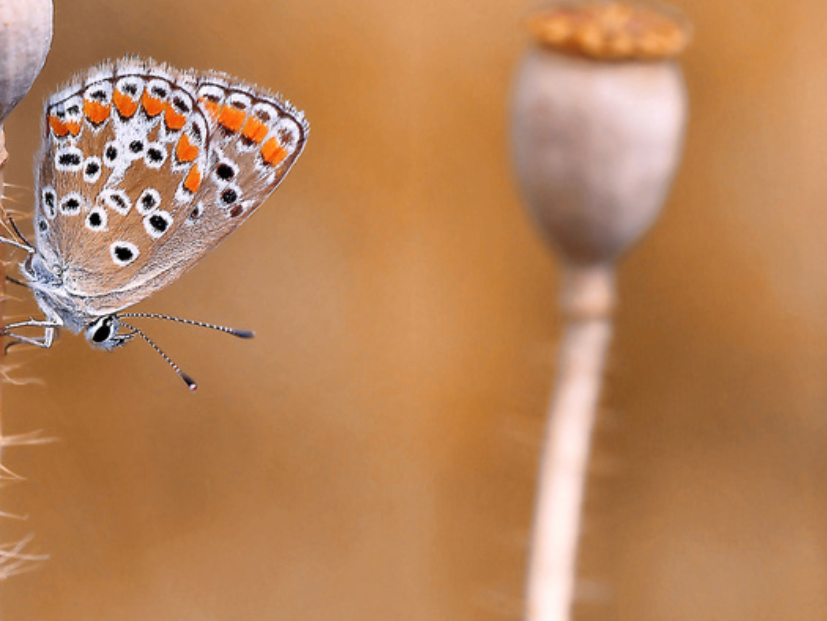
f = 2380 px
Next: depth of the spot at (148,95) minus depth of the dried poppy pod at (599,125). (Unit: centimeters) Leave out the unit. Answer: 2.0
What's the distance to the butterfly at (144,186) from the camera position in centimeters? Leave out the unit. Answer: 14.5
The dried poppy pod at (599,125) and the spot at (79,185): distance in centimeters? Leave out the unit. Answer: 3.8
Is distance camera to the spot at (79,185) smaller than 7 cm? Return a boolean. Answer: false
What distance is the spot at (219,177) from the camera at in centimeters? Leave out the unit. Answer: 14.4
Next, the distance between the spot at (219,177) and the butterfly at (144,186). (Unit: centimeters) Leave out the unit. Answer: 0.5
